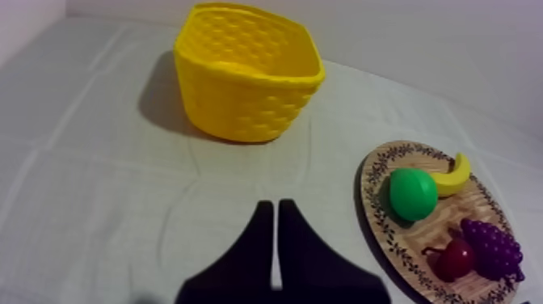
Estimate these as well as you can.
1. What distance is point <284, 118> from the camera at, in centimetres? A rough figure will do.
39
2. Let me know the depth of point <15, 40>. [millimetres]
416
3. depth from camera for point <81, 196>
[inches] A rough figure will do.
11
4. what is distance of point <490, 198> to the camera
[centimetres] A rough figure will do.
47
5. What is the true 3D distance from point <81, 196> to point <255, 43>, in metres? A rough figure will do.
0.38
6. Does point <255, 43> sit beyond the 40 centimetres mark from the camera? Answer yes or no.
yes
